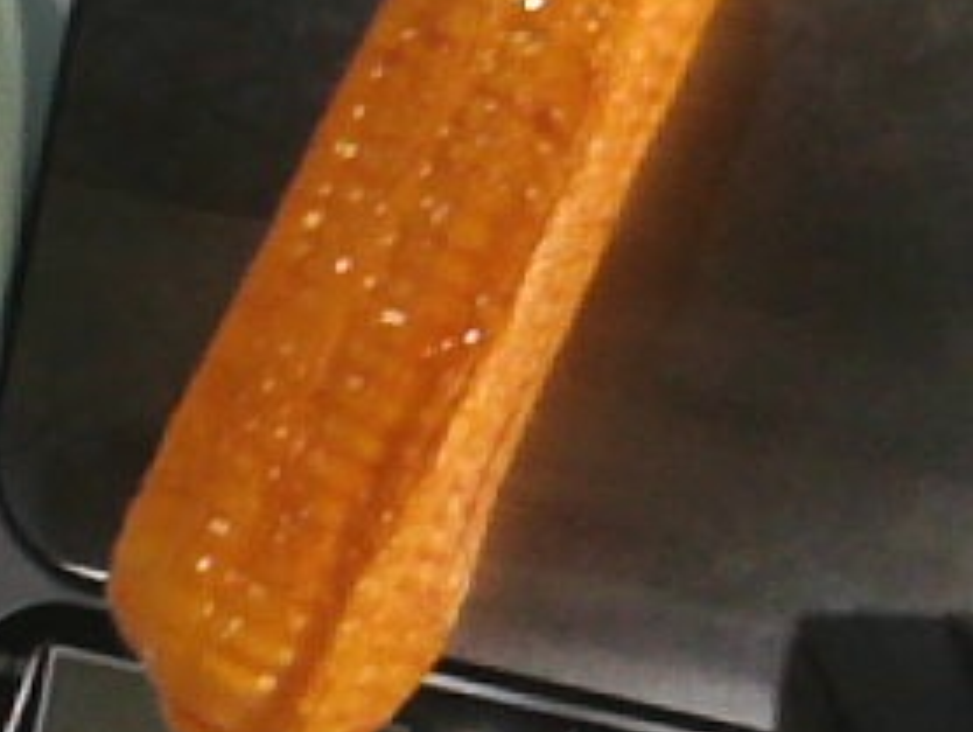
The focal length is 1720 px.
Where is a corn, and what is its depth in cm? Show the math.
Position in the image: (302, 530)
Edges: (307, 155), (587, 283)
Size in pixels = √((587 - 307)² + (283 - 155)²) = 308 px
Physical size ≈ 3.6 cm
Distance = focal length × physical size / size in pixels = 1720 × 3.6 / 308 = 20.1 cm
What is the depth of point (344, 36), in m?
0.239
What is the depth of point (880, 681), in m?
0.101
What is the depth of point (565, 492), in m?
0.229
